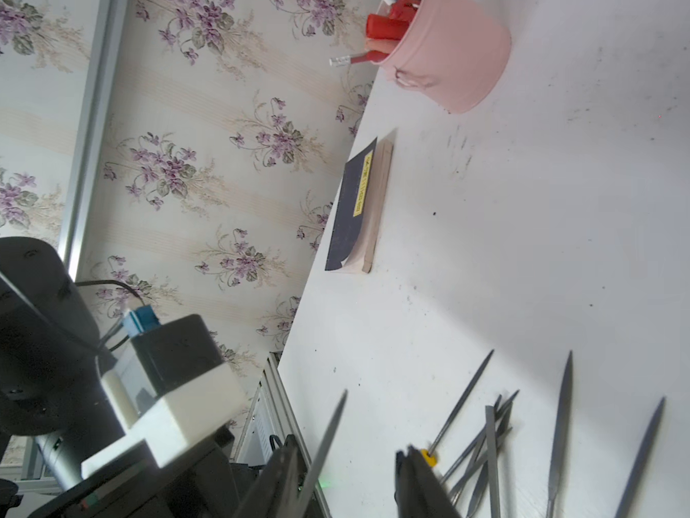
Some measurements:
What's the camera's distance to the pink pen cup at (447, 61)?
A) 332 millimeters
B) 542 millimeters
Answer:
A
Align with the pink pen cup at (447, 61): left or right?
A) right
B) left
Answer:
A
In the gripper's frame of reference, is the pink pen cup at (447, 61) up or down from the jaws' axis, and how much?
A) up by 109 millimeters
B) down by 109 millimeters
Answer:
A
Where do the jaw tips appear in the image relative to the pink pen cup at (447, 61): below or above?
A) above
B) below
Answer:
B
